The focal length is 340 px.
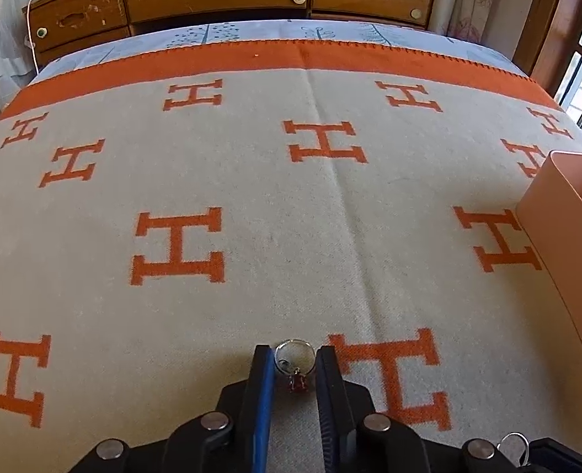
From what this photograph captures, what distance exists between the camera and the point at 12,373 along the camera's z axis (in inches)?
4.39

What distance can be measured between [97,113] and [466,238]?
284 millimetres

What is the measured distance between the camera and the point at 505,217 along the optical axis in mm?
177

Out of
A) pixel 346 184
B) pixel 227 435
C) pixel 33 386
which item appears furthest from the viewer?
pixel 346 184

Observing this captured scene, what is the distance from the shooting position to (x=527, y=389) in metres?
0.115

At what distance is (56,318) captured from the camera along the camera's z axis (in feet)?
0.430

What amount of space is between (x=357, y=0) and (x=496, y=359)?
931mm

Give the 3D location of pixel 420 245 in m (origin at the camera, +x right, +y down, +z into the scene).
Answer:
(0.065, 0.004, 0.161)

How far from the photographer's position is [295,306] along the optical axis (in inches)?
5.51

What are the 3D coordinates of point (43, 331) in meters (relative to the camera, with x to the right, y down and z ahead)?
(-0.120, 0.042, 0.127)

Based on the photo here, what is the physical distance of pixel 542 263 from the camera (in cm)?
15.8

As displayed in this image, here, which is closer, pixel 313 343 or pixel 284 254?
pixel 313 343

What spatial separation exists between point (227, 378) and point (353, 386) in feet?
0.170

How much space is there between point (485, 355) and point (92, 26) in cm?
110.1

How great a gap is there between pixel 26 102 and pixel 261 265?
0.349m

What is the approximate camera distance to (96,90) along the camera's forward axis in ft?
0.867

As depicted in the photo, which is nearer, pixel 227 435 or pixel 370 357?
pixel 227 435

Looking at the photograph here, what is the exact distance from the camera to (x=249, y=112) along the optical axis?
227mm

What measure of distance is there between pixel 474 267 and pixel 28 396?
226mm

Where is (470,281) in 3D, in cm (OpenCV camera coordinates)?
(8.9, 2.0, 15.0)

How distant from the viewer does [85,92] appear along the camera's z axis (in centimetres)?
26.6

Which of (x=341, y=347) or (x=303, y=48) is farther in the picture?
(x=303, y=48)

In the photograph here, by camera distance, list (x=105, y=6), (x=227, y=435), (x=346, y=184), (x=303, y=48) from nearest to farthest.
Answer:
(x=227, y=435) → (x=346, y=184) → (x=303, y=48) → (x=105, y=6)
